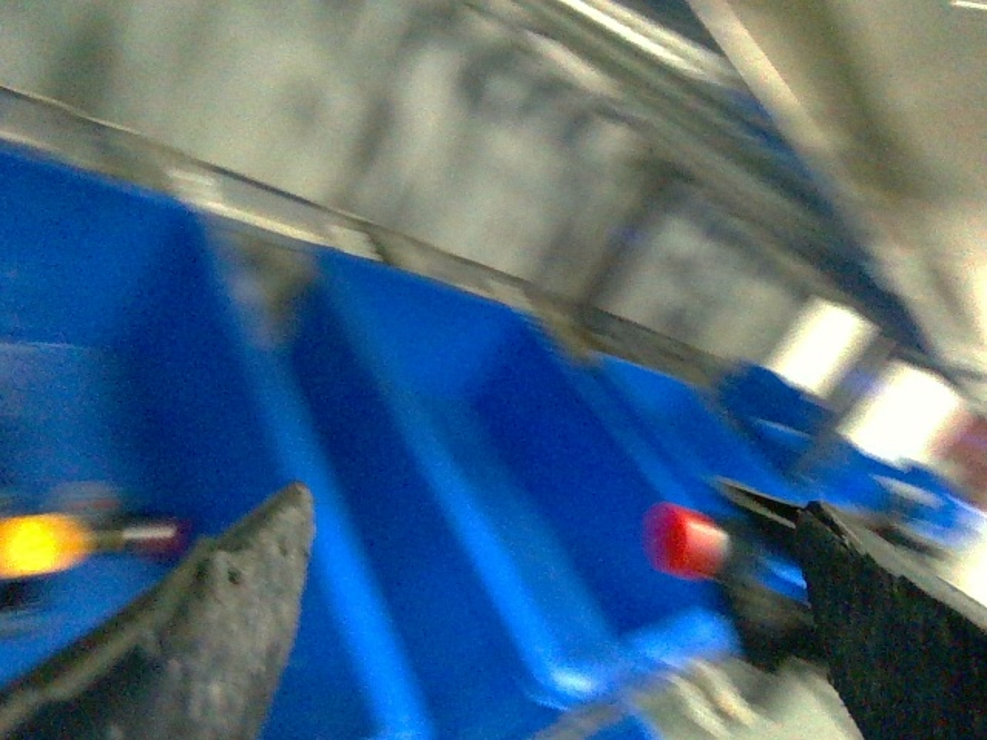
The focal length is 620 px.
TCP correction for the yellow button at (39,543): 26.8 centimetres left / 18.6 centimetres down
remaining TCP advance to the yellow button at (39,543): 17.8 centimetres
